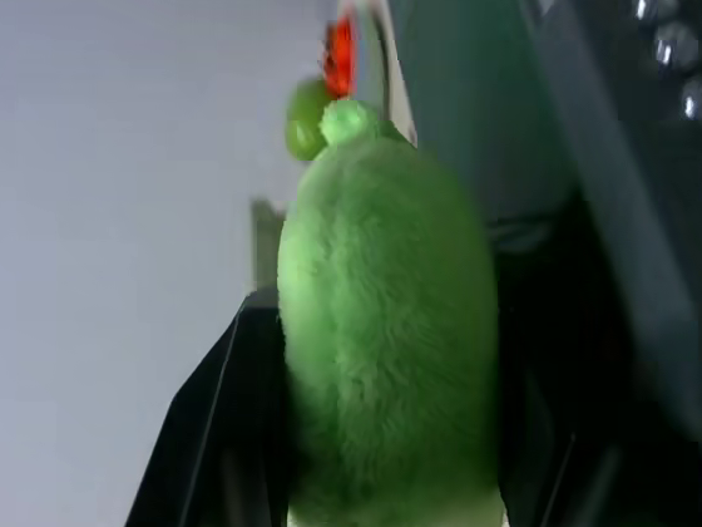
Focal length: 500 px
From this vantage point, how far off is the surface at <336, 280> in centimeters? 6.3
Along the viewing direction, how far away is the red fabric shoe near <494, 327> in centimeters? Not in frame.
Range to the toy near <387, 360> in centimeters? 6.3
